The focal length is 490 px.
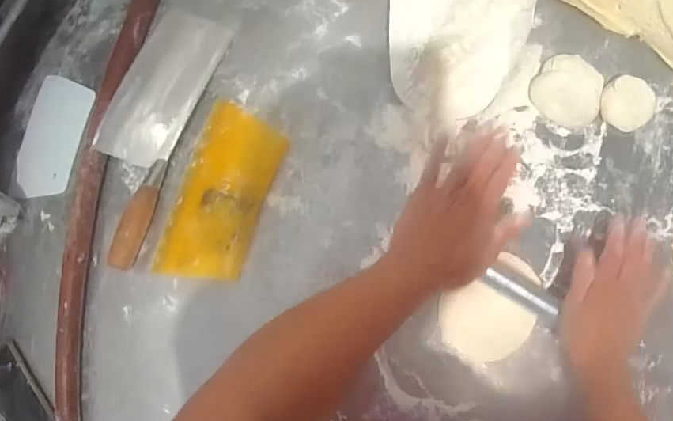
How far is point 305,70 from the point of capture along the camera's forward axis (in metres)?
0.50

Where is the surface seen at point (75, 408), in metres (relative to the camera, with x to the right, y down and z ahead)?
(-0.303, 0.193, 0.454)

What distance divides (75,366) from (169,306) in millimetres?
137

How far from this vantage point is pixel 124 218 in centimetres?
46.8

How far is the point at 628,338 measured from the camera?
15.32 inches

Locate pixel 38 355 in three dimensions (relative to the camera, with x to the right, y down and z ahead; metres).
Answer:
(-0.369, 0.144, 0.486)

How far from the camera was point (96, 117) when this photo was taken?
491mm

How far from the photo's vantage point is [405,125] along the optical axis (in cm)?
48.5

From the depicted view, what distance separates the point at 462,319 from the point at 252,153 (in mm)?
267

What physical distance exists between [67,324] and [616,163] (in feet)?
2.04

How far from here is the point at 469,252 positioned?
0.42m

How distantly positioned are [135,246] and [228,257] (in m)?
0.10

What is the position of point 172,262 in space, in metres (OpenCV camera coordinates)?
(-0.170, 0.046, 0.480)

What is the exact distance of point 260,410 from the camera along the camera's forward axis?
0.942 feet

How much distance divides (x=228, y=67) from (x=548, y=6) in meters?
0.37

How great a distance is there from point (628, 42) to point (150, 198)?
0.57 m

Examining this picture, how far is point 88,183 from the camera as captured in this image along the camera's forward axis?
0.48 m

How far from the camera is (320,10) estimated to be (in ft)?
1.69
